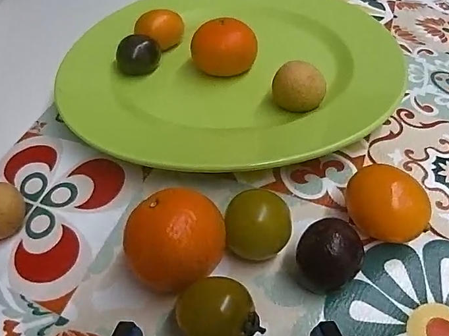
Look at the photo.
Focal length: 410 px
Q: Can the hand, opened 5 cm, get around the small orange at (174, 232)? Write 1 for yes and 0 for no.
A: 1
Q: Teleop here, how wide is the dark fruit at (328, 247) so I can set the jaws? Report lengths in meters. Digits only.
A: 0.026
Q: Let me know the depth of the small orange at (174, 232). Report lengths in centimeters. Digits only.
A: 13.8
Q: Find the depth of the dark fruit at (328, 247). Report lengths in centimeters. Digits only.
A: 14.5
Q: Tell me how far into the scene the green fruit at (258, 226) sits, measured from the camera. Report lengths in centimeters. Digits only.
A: 15.3
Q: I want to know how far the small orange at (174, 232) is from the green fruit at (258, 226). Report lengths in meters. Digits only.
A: 0.034
